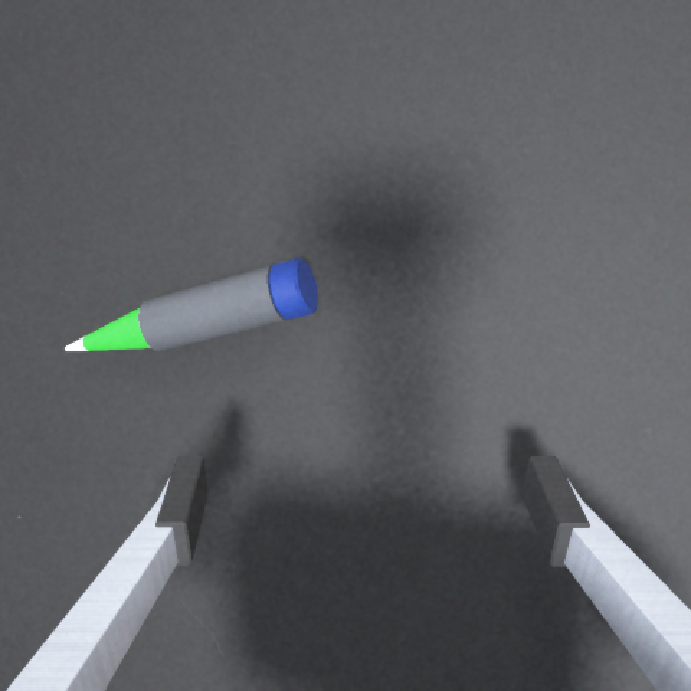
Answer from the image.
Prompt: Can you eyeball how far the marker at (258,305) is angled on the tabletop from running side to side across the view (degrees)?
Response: around 12°

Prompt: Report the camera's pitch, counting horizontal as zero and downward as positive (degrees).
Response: around 72°

